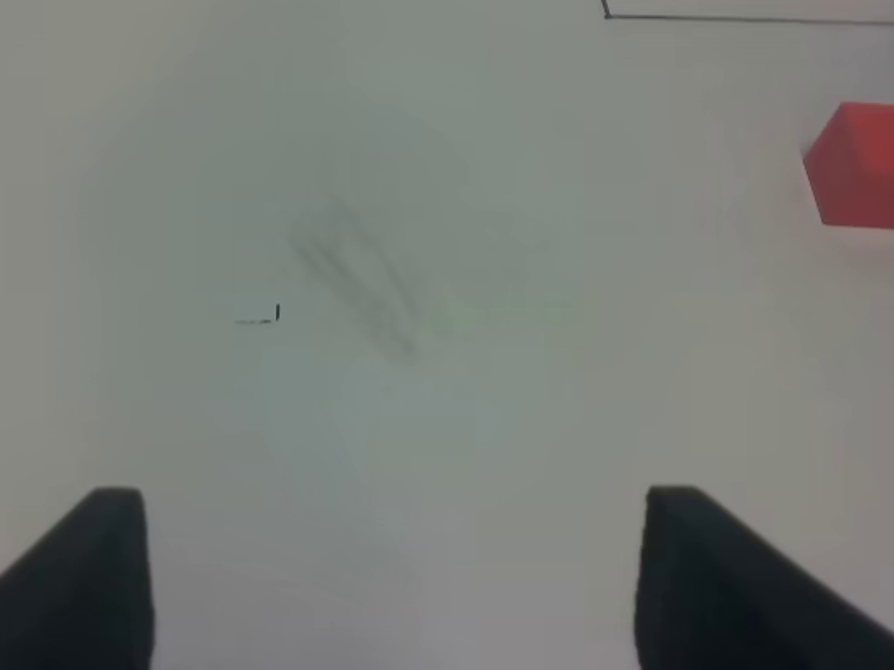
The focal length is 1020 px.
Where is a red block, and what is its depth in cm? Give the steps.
Location: (857, 164)
Endpoints: (856, 103), (856, 226)
Size in the image = 226 − 103 = 123 px
Actual size ≈ 5.6 cm
Distance = focal length × actual size / size in the image = 1020 × 5.6 / 123 = 46.4 cm
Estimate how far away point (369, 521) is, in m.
0.376
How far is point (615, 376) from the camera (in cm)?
42.1
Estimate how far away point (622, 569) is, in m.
0.372
